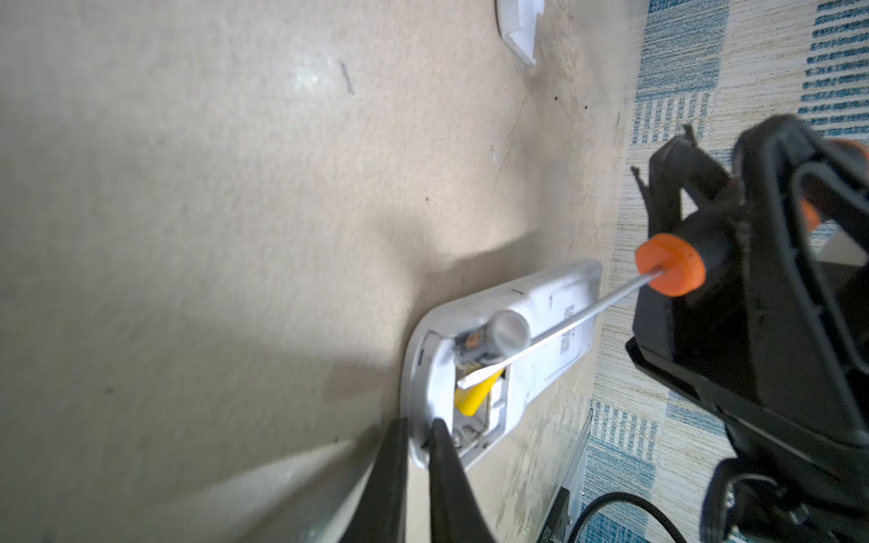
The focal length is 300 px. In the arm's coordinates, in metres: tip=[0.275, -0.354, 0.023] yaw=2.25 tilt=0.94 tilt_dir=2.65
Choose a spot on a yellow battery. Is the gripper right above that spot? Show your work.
Yellow battery: pixel (471, 401)
Where the gripper would land: (392, 425)
Gap right in the image: about 0.017 m
Gap up in the image: about 0.007 m
Image right, in the arm's axes = (cos(yaw), sin(yaw)) = (cos(2.25), sin(2.25)) = (-0.628, 0.778)
Image up, in the arm's axes = (-sin(yaw), cos(yaw)) = (-0.778, -0.628)
Move = gap right * image right + gap up * image up = 0.017 * (-0.628, 0.778) + 0.007 * (-0.778, -0.628) = (-0.016, 0.009) m
Target = tip + move = (0.275, -0.354) + (-0.016, 0.009) = (0.259, -0.345) m
Length of the move = sqrt((-0.016)^2 + 0.009^2) = 0.018 m
Lined up (within 0.02 m)? 0.018 < 0.02, so yes
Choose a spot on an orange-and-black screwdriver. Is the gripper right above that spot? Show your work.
Orange-and-black screwdriver: pixel (670, 270)
Where the gripper would land: (392, 425)
Gap right in the image: about 0.058 m
Gap up in the image: about 0.047 m
Image right, in the arm's axes = (cos(yaw), sin(yaw)) = (cos(2.25), sin(2.25)) = (-0.628, 0.778)
Image up, in the arm's axes = (-sin(yaw), cos(yaw)) = (-0.778, -0.628)
Move = gap right * image right + gap up * image up = 0.058 * (-0.628, 0.778) + 0.047 * (-0.778, -0.628) = (-0.073, 0.016) m
Target = tip + move = (0.275, -0.354) + (-0.073, 0.016) = (0.202, -0.338) m
Length of the move = sqrt((-0.073)^2 + 0.016^2) = 0.075 m
Lined up (within 0.02 m)? 0.075 >= 0.02, so no
